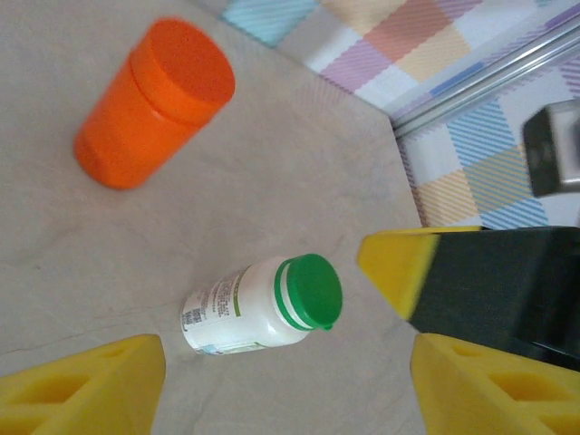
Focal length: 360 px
If I crop a thin strip at a time from the left side, which of the orange bottle at (174, 82) or the white bottle at (273, 303) stays in the picture longer? The white bottle
One statement says the orange bottle at (174, 82) is right of the image centre; another says it is left. Which should be accepted, the first or the second? The second
